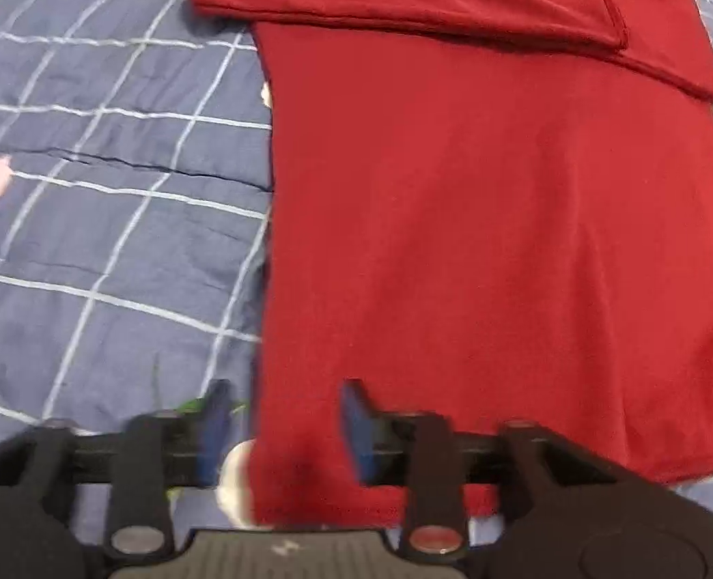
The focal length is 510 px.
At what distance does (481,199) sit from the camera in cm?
27.6

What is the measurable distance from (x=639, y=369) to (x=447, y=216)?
13.7 centimetres

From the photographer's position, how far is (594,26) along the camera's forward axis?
13.84 inches

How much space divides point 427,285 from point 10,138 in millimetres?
270

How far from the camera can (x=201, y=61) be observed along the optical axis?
301 millimetres

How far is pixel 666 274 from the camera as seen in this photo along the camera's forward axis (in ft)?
0.908

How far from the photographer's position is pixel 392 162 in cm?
27.8

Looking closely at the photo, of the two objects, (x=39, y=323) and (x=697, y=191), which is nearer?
(x=39, y=323)

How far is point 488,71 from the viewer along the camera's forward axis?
0.326 metres

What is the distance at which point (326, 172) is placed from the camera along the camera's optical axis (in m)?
0.271

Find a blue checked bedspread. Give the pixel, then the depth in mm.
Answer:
(44,207), 244 mm

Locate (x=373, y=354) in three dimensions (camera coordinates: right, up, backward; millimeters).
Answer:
(8, -30, -235)

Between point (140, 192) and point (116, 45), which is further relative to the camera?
point (116, 45)

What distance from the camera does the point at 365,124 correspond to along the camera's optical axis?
0.941 ft

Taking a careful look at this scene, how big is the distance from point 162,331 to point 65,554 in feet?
0.622

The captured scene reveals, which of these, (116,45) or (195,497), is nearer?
(195,497)

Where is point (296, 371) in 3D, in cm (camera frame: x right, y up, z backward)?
(-2.7, -3.7, -22.7)

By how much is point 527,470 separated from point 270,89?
275mm

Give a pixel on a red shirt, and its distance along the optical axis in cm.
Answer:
(522, 207), 27.7 cm
